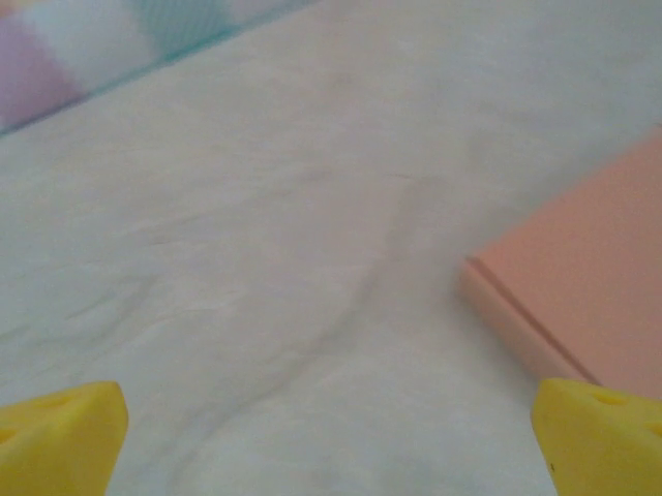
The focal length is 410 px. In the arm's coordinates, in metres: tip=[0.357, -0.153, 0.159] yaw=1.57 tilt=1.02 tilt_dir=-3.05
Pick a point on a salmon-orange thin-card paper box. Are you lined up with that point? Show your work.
Salmon-orange thin-card paper box: at (566, 286)
Where the gripper would land, going straight down: (367, 457)
Gap right in the image ~ 0.105 m
Gap up in the image ~ 0.069 m
Image right, in the arm's axes = (cos(yaw), sin(yaw)) = (cos(1.57), sin(1.57)) = (0.001, 1.000)
Image up, in the arm's axes = (-sin(yaw), cos(yaw)) = (-1.000, 0.001)
Move = gap right * image right + gap up * image up = 0.105 * (0.001, 1.000) + 0.069 * (-1.000, 0.001) = (-0.069, 0.105) m
New position = tip + move = (0.357, -0.153) + (-0.069, 0.105) = (0.288, -0.048) m
Distance to move = sqrt((-0.069)**2 + 0.105**2) = 0.126 m
Lined up (within 0.02 m)? 0.126 >= 0.02, so no
